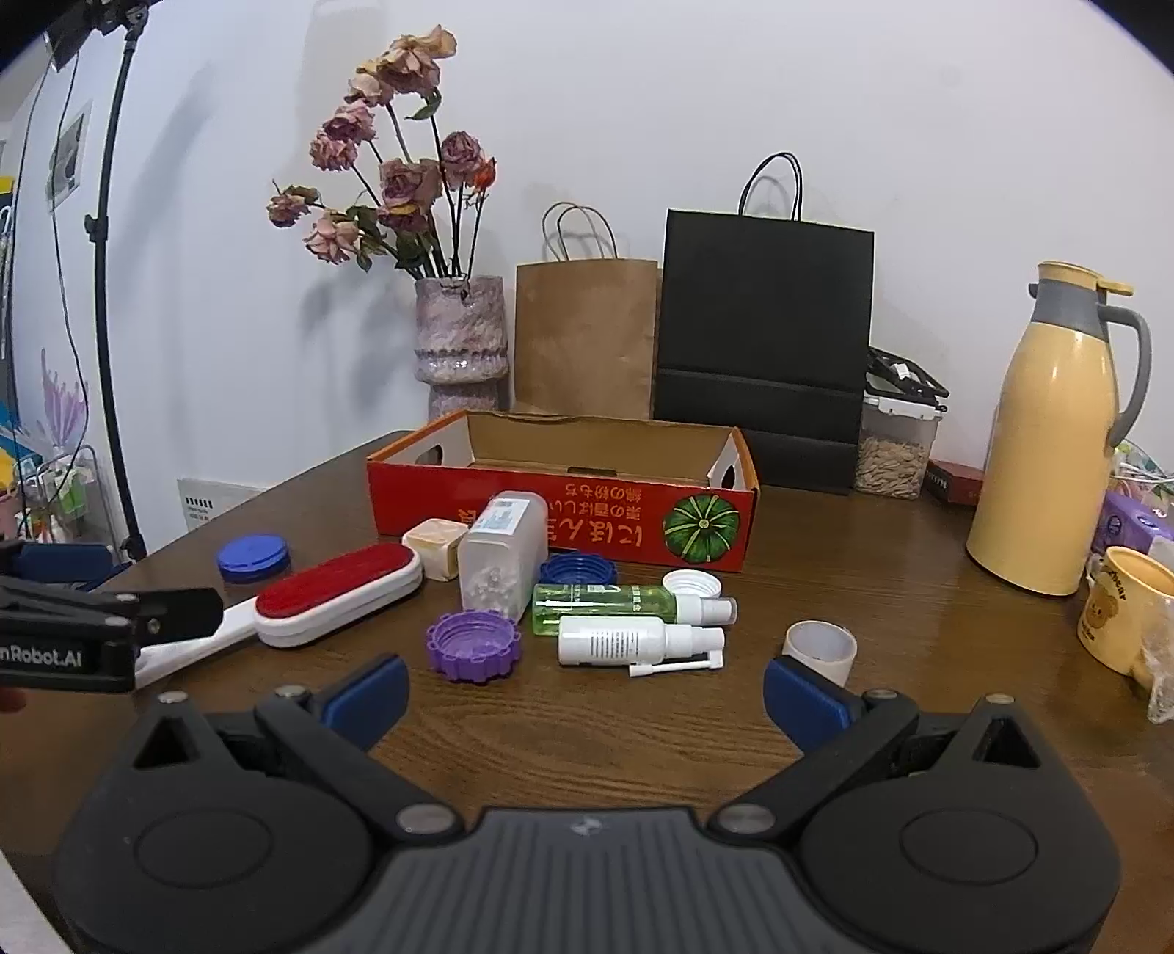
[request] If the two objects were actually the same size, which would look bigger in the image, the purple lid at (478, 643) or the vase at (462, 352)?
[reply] the purple lid
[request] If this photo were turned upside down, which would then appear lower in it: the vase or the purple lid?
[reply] the vase
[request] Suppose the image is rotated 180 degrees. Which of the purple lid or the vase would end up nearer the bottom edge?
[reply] the vase
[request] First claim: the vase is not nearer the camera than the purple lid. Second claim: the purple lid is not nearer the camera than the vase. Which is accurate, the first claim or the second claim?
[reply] the first claim
